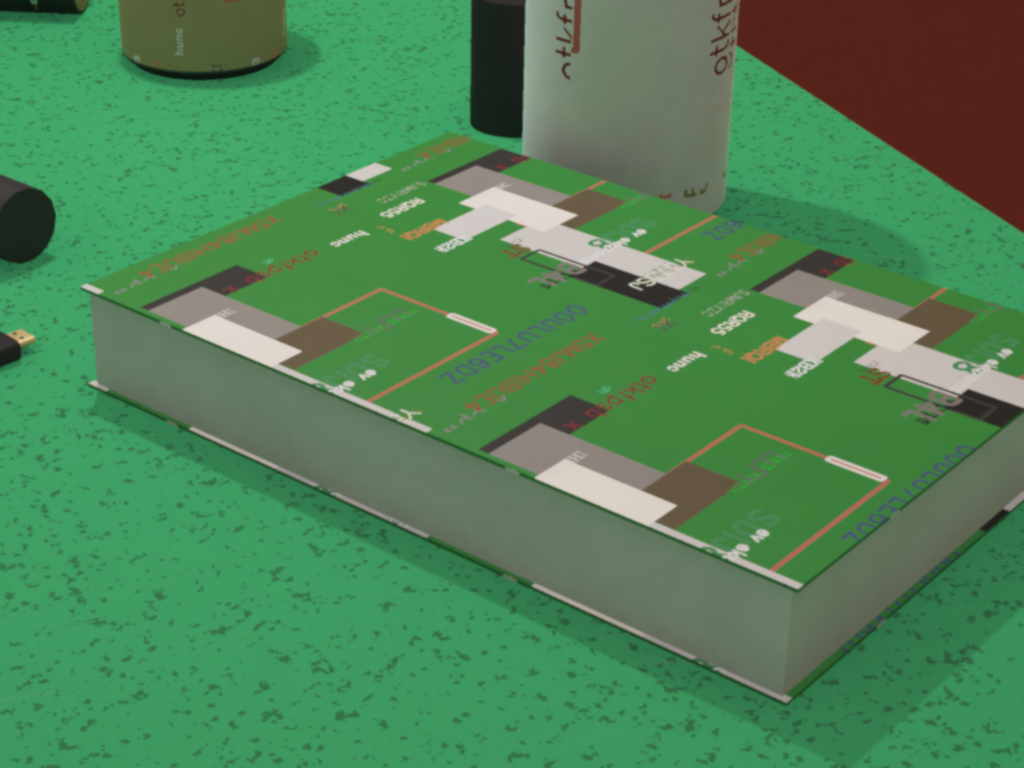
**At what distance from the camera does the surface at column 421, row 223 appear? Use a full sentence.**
The scene depth at the surface at column 421, row 223 is 62.6 centimeters.

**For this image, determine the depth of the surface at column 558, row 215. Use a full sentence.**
The camera sees the surface at column 558, row 215 at a depth of 63.3 centimeters.

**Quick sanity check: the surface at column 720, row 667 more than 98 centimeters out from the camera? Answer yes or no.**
no

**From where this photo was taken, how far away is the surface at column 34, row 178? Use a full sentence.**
Measured from the camera, the surface at column 34, row 178 is 73.2 centimeters away.

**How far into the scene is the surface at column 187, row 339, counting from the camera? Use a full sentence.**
The z-distance from the camera to the surface at column 187, row 339 is 56.3 centimeters.

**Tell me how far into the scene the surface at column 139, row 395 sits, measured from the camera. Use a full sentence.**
The estimated depth of the surface at column 139, row 395 from the camera is 58.6 centimeters.

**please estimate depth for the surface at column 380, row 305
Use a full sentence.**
Relative to the camera, the surface at column 380, row 305 sits at a depth of 57.6 centimeters.

